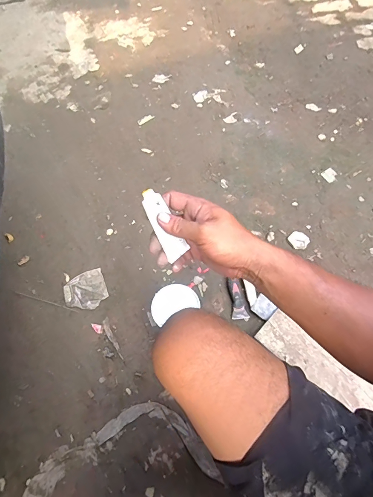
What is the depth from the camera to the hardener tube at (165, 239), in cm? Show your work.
Opposite edges: (146, 189), (180, 257)
True span across the line of sight ~ 9.6 cm
Apparent span = sqrt((180 - 146)**2 + (257 - 189)**2) = 76 px
Focal length ~ 330 px
Distance = focal length * true span / apparent span = 330 * 9.6 / 76 = 41.7 cm
